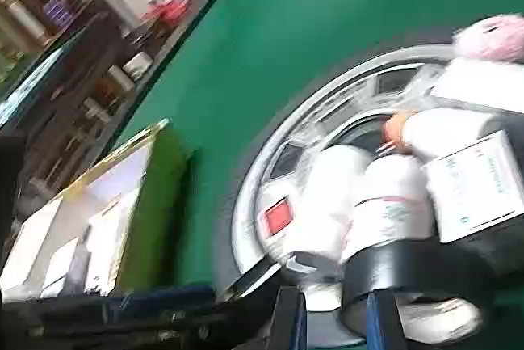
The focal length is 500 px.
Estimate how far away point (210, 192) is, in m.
0.368
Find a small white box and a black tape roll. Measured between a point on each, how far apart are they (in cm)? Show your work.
Small white box: at (477, 188), depth ~ 18.3 cm
Black tape roll: at (446, 283), depth ~ 16.7 cm
Gap across the image ~ 3.6 cm
Depth gap = 18.3 - 16.7 = 1.6 cm
Total distance = sqrt(gap across the image**2 + depth gap**2) = sqrt(3.6**2 + 1.6**2) = 3.9 cm
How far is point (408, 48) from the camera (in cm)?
33.7
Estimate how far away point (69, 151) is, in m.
2.183
